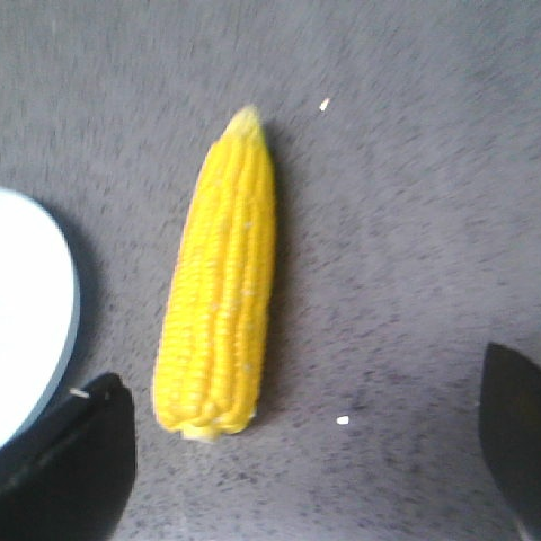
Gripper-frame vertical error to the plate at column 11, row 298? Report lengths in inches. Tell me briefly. You'd move 2.7 in down.
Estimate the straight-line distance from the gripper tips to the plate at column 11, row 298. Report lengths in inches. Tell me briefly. The gap is 10.9 in.
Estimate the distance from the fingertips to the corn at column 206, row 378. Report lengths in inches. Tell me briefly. The fingertips are 5.1 in from the corn.
